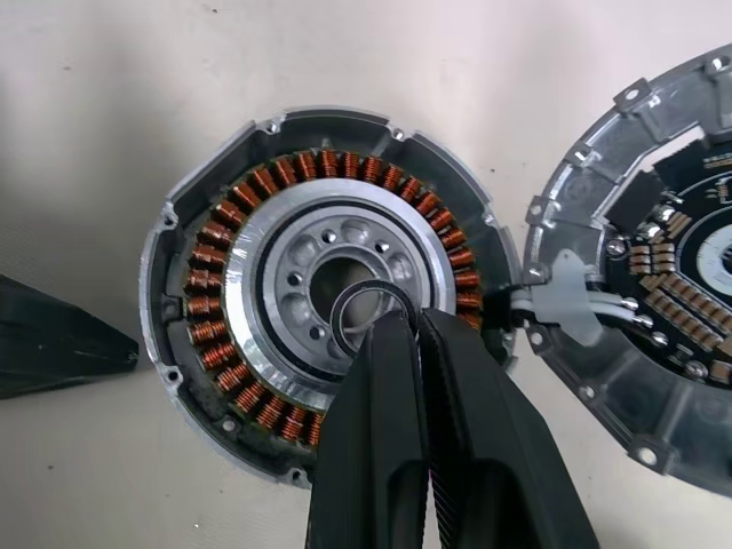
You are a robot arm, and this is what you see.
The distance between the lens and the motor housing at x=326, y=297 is 109 mm.
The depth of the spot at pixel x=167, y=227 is 103 mm.
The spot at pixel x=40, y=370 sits 95 mm from the camera.
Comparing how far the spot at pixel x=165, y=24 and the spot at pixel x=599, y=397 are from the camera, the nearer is the spot at pixel x=599, y=397.
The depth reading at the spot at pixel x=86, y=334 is 105 mm.
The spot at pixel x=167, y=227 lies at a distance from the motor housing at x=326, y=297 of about 40 mm.
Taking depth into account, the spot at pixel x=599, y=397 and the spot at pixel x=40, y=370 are 124 mm apart.
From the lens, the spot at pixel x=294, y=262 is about 109 mm away.
